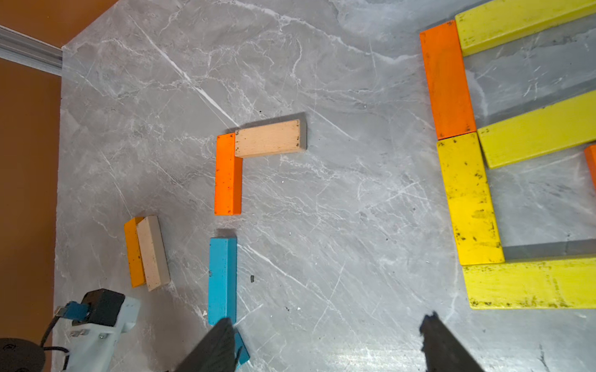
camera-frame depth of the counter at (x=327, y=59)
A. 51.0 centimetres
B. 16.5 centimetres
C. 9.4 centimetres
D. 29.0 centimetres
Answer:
D
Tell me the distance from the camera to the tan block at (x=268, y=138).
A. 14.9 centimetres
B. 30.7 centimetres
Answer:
B
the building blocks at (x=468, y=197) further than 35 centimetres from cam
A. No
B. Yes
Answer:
A
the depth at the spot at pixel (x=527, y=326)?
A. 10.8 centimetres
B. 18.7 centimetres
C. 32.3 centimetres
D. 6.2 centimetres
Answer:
B
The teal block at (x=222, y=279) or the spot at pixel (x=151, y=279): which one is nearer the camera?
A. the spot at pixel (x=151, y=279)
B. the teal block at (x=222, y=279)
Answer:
B
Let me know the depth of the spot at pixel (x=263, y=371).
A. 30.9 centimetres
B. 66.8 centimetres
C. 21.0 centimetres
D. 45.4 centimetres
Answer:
A
